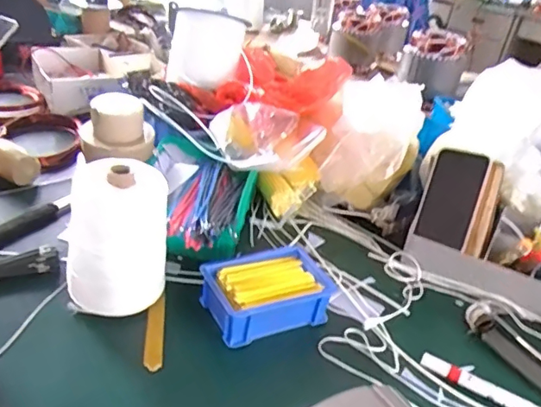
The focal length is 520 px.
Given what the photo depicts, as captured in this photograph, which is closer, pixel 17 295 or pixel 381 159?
pixel 17 295

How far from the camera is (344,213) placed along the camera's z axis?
85.4 cm

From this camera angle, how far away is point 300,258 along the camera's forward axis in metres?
0.677

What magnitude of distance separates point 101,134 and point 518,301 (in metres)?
0.627

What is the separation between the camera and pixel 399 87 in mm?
851

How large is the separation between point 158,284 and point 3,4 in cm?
93.8

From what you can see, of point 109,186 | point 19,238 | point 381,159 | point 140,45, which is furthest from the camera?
point 140,45

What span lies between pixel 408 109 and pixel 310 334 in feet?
1.334

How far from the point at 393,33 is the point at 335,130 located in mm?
976

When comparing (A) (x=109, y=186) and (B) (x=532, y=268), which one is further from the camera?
(B) (x=532, y=268)

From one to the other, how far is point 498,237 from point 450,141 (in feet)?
0.554

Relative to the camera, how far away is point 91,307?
0.589 m

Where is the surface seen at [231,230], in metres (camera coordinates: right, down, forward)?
(-0.049, 0.033, 0.643)

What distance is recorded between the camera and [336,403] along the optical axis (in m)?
0.300

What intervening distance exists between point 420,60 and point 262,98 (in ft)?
2.061

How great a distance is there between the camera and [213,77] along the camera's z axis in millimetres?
1021

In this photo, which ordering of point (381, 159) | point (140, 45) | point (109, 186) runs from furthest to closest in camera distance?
point (140, 45)
point (381, 159)
point (109, 186)

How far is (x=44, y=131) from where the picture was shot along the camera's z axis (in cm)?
100.4

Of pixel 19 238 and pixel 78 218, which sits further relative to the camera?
pixel 19 238

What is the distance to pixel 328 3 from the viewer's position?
140.3 cm

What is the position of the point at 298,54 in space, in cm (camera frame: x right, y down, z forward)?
(9.2, -49.4, 174.8)

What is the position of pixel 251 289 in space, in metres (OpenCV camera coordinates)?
(-0.023, 0.102, 0.619)

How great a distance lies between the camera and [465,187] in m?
0.751
